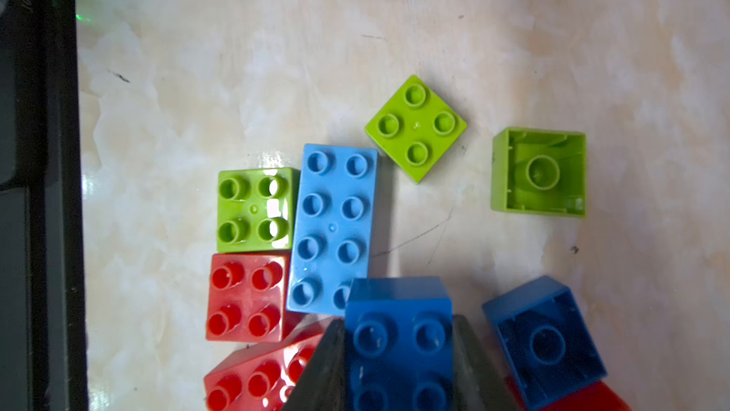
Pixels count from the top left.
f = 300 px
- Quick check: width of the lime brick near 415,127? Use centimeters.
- Just about 3.1 cm.
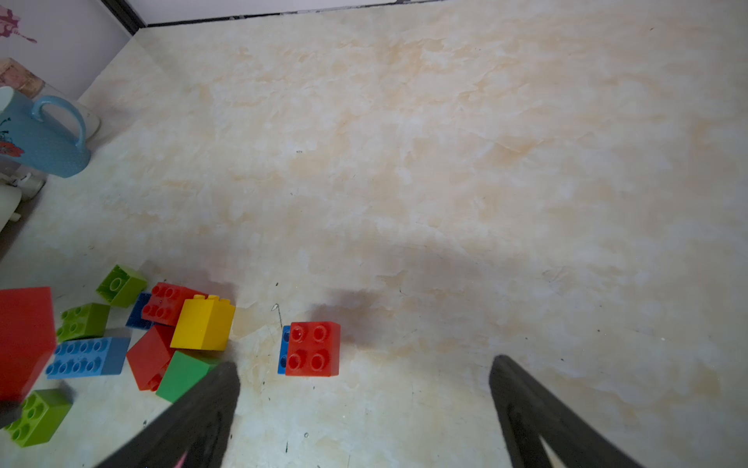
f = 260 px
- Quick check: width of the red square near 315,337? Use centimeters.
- Just about 3.5 cm.
